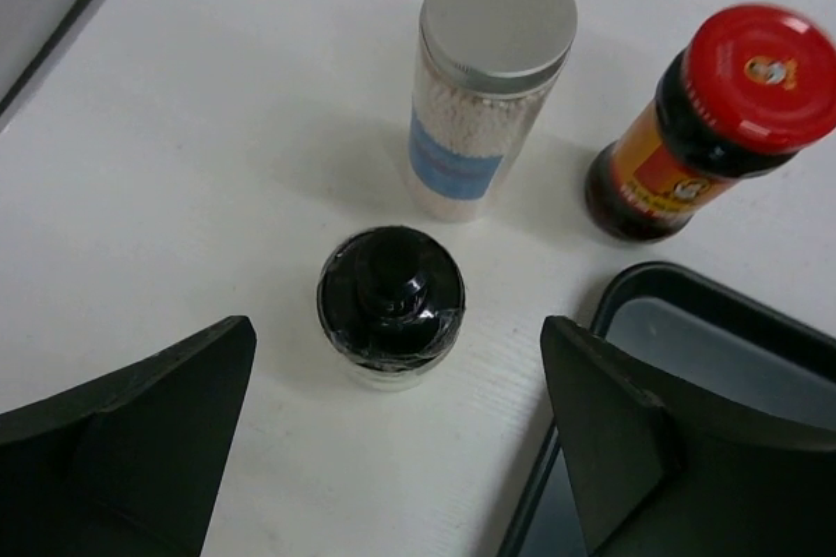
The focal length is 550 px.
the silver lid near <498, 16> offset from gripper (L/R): Right: 37 mm
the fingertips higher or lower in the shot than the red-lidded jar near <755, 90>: Lower
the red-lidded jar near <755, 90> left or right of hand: Right
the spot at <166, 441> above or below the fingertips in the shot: Below
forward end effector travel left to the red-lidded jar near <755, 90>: 109 mm
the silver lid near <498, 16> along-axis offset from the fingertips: 116 mm
